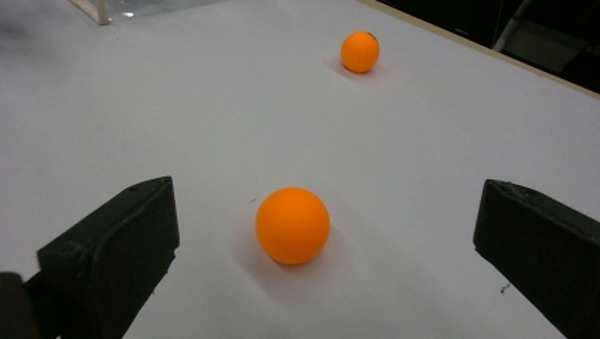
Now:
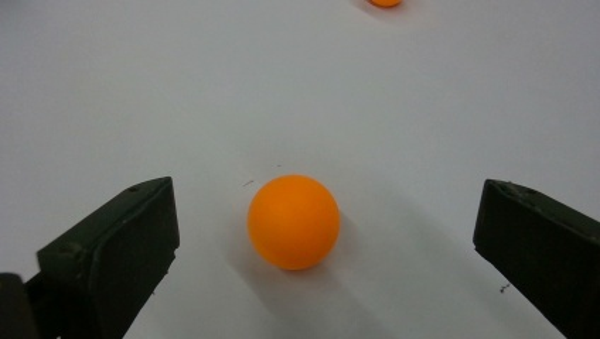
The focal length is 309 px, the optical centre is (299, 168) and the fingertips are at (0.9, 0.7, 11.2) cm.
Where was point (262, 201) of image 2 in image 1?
[267, 207]
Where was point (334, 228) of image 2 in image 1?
[327, 227]
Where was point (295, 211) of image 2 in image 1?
[296, 212]
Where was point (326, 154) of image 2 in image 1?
[316, 181]
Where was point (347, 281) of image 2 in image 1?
[339, 277]
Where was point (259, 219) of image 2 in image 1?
[265, 222]
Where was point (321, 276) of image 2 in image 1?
[317, 272]
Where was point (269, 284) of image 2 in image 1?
[272, 280]
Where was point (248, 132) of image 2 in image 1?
[249, 161]
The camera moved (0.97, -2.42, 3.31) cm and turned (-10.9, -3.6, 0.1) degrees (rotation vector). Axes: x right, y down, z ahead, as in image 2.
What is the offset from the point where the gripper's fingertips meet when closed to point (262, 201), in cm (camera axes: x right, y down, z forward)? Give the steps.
Match in image 1: (267, 207)
Lens distortion: small
With the camera's turn undone = (267, 207) rotated by (10.9, 3.6, -0.1) degrees = (287, 148)
Disparity in y = 148 - 201 = -53 px
Pixels from centre = 148 - 168 = -20 px
Depth = (focal length × move down - pixels from centre × move ahead) / disparity = (309 × (-2.42) - (-20) × 3.31) / (-53) = (-747.78 - (-66.2)) / (-53) = -681.58 / (-53) = 12.9 cm
Right of the camera = (x - centre x) × depth / focal length = (262 - 299) × 12.9 / 309 = -1.5 cm
Down from the camera = (y - centre y) × depth / focal length = (201 - 168) × 12.9 / 309 = 1.4 cm
Offset = (right, down, depth) - fingertips = (-1.5, 1.4, 12.9) - (0.9, 0.7, 11.2) = (-2.4, 0.7, 1.7) cm
Between the fingers? maybe
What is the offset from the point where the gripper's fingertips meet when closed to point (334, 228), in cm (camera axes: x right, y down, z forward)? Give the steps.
Match in image 1: (327, 227)
Lens distortion: small
With the camera's turn undone = (327, 227) rotated by (10.9, 3.6, -0.1) degrees = (346, 168)
Disparity in y = 168 - 228 = -60 px
Pixels from centre = 168 - 168 = 0 px
Depth = (focal length × move down - pixels from centre × move ahead) / disparity = (309 × (-2.42) - 0 × 3.31) / (-60) = (-747.78 - 0) / (-60) = -747.78 / (-60) = 12.5 cm
Right of the camera = (x - centre x) × depth / focal length = (334 - 299) × 12.5 / 309 = 1.4 cm
Down from the camera = (y - centre y) × depth / focal length = (228 - 168) × 12.5 / 309 = 2.4 cm
Offset = (right, down, depth) - fingertips = (1.4, 2.4, 12.5) - (0.9, 0.7, 11.2) = (0.5, 1.7, 1.3) cm
Between the fingers? no
